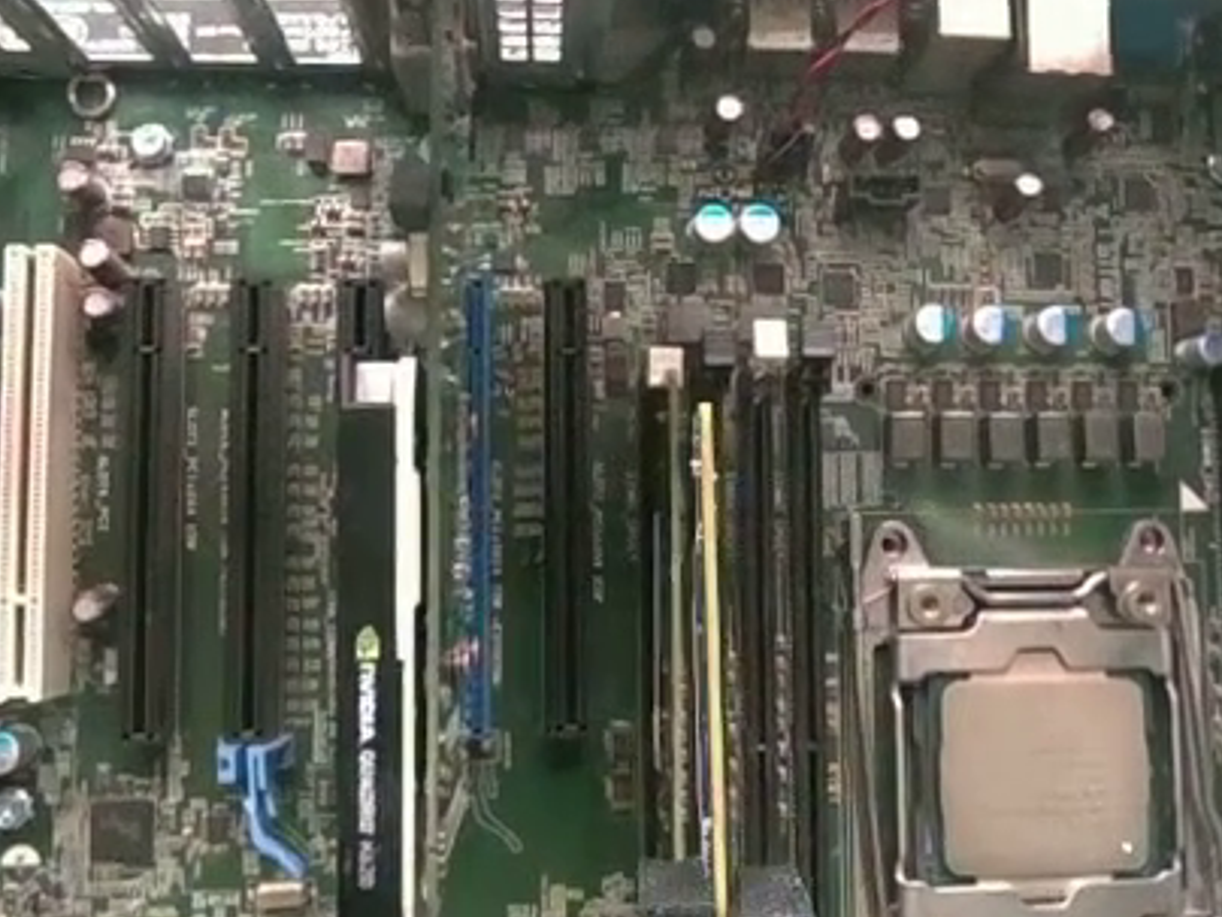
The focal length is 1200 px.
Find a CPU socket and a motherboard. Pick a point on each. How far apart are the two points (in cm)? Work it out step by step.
CPU socket: pixel (1042, 812), depth ≈ 24.1 cm
Motherboard: pixel (279, 776), depth ≈ 23.4 cm
Difference across the image ≈ 15.2 cm
Depth difference = 24.1 − 23.4 = 0.7 cm
Distance = √(difference across the image² + depth difference²) = √(15.2² + 0.7²) = 15.2 cm
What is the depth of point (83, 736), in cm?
23.3
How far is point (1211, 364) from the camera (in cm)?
25.1
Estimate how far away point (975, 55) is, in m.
0.239
